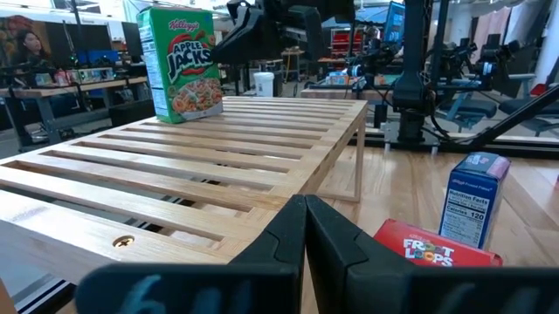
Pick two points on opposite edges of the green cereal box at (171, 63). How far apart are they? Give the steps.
True size ≈ 7.3 cm
Edge pixels: (147, 68), (210, 56)
Size in the image = sqrt((210 - 147)^2 + (68 - 56)^2) = 64 px
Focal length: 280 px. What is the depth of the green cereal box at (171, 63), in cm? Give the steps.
Distance = focal length * true size / size in the image = 280 * 7.3 / 64 = 31.9 cm
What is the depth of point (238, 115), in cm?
35.5
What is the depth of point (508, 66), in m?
1.65
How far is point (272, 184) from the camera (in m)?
0.17
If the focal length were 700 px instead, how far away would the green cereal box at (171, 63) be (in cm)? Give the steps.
Distance = focal length * true size / size in the image = 700 * 7.3 / 64 = 79.8 cm
